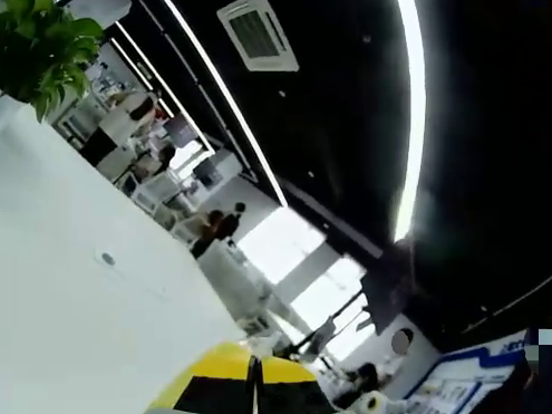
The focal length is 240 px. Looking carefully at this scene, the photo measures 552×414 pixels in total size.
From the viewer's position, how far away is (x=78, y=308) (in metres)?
0.24

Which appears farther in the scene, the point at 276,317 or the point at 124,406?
the point at 276,317

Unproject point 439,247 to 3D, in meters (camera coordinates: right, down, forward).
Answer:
(2.300, 0.450, 2.685)

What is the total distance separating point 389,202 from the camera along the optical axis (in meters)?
3.12

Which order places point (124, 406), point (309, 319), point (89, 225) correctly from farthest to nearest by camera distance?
point (309, 319) → point (89, 225) → point (124, 406)

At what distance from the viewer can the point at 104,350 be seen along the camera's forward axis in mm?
227

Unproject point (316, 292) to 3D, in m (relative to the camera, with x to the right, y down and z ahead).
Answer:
(0.906, 1.853, 4.888)

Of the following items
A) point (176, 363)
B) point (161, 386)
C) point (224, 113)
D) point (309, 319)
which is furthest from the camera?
point (224, 113)

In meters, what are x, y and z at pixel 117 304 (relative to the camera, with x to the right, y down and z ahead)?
(-0.305, 0.177, 0.351)

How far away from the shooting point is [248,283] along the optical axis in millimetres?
1173

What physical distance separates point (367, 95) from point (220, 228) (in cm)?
260.4

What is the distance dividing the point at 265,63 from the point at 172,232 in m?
2.45

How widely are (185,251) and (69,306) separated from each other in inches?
39.01

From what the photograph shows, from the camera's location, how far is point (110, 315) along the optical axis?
0.31 m

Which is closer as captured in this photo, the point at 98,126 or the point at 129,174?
the point at 98,126

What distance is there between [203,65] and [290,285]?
5.08 metres

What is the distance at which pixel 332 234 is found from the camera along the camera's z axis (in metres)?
5.32

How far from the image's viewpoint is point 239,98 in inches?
156.79

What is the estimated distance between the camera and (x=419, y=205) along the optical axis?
262.0 cm

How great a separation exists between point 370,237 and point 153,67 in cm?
697.7

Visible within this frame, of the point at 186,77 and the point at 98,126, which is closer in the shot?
the point at 98,126

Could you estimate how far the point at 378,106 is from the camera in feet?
6.76

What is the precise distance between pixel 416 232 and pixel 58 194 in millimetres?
3648
